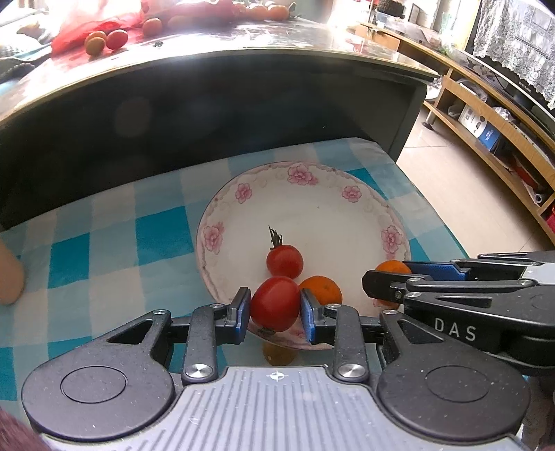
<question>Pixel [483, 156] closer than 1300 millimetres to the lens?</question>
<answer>yes</answer>
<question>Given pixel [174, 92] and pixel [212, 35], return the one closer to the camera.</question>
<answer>pixel [174, 92]</answer>
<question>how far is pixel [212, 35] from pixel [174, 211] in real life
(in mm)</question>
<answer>214 millimetres</answer>
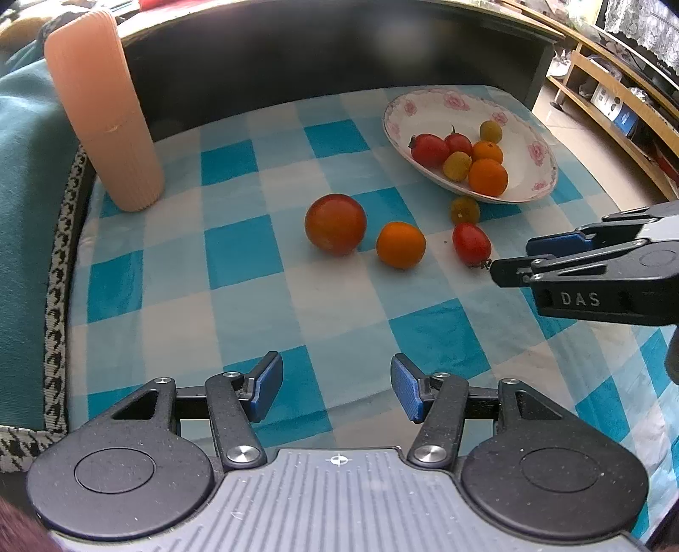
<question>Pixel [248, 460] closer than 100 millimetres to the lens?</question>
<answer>yes</answer>
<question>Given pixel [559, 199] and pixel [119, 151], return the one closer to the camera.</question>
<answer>pixel [119, 151]</answer>
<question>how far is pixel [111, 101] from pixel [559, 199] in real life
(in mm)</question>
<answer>424 millimetres</answer>
